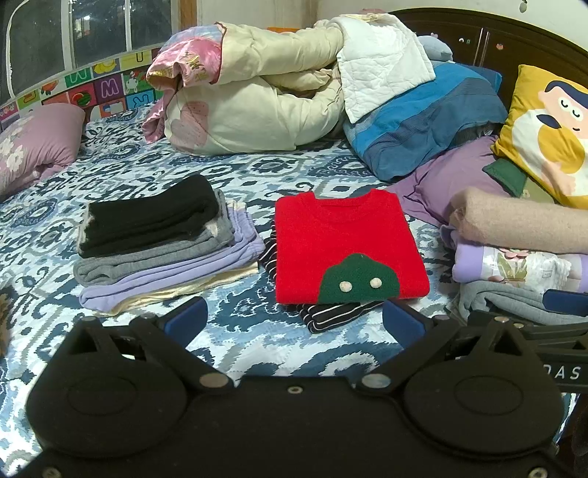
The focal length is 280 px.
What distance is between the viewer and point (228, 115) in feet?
2.097

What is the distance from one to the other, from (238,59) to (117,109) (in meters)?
1.158

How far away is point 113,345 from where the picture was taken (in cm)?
6.3

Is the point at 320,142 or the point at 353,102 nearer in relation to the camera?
the point at 353,102

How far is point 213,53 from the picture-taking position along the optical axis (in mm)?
485

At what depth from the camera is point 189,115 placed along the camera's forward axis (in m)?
0.672

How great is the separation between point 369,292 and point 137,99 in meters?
1.576

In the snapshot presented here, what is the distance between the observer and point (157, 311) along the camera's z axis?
1.128 ft

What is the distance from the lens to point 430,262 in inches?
16.79

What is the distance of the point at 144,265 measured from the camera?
0.329 meters

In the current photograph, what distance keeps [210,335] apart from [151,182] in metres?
0.514

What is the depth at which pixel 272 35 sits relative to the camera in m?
0.553

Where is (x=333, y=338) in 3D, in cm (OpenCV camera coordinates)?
(4.7, 12.6, 32.5)

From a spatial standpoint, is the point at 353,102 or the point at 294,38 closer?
the point at 294,38

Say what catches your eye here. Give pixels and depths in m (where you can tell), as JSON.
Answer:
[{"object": "patterned bedspread", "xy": [265, 346], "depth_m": 0.315}, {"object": "folded red sweater", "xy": [342, 243], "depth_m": 0.359}, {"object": "yellow cushion", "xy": [551, 129]}, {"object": "rolled cream quilt", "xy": [257, 96], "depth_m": 0.604}, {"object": "striped garment", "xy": [338, 313], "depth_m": 0.321}, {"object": "beige sweater", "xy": [522, 224], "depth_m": 0.240}]

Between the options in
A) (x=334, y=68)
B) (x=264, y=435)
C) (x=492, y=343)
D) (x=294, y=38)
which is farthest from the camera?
(x=334, y=68)

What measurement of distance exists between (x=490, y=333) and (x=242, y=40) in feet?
2.215

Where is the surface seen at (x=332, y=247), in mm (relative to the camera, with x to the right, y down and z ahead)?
(48, 13, 352)
